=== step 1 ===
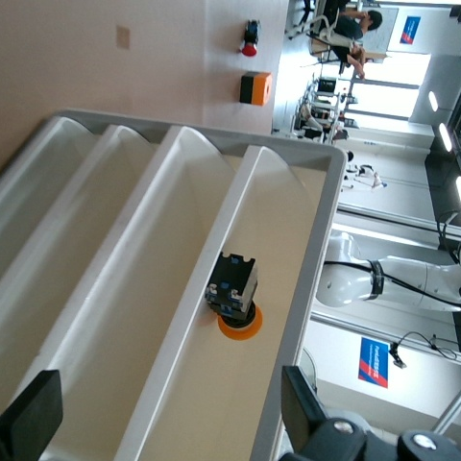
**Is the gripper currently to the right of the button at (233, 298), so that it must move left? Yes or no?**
No

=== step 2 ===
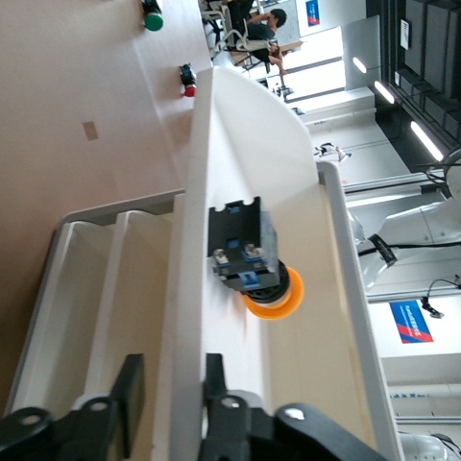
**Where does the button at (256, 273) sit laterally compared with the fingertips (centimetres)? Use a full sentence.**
The TCP must translate sideways to align with the button at (256, 273), by 4.4 centimeters right.

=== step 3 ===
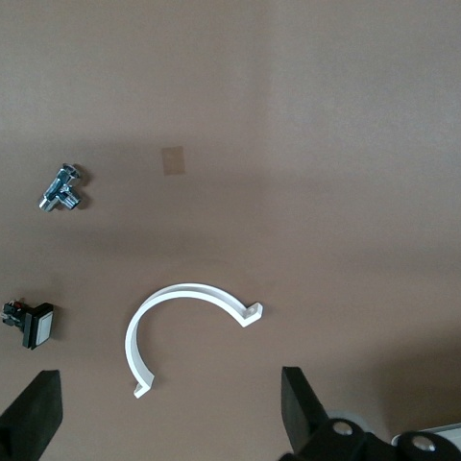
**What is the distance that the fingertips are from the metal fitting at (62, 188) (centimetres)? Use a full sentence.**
The gap from the gripper tips to the metal fitting at (62, 188) is around 30.9 centimeters.

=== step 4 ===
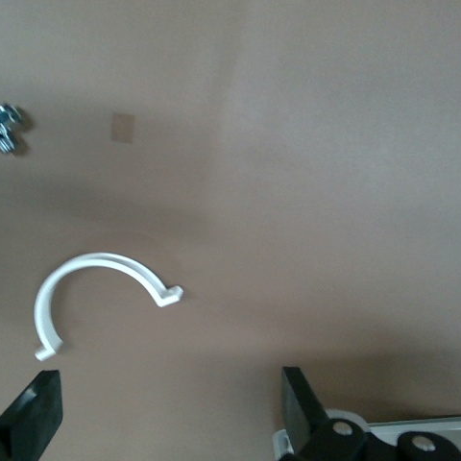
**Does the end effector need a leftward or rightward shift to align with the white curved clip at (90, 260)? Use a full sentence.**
The white curved clip at (90, 260) lies to the gripper's left.

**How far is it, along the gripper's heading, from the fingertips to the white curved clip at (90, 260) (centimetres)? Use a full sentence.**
The along-axis distance from the fingertips to the white curved clip at (90, 260) works out to 26.3 centimeters.

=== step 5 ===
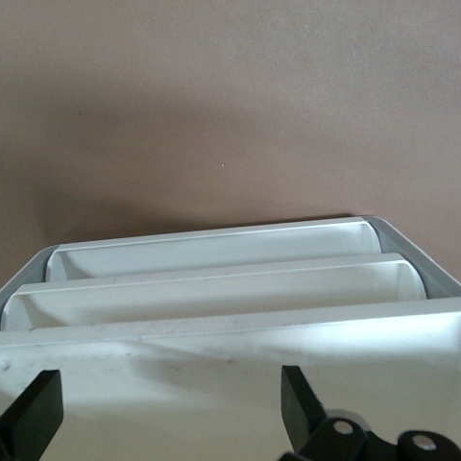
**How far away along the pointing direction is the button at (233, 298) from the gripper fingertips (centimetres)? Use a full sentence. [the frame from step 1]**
The approach-axis offset between the TCP and the button at (233, 298) is 8.7 centimeters.

